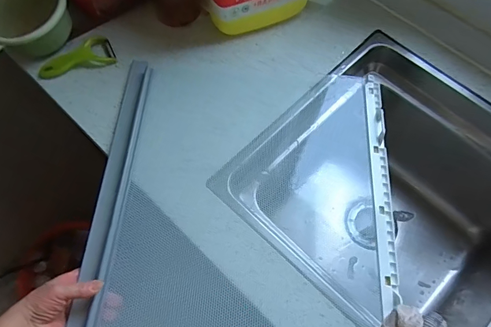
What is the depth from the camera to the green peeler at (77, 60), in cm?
62.1
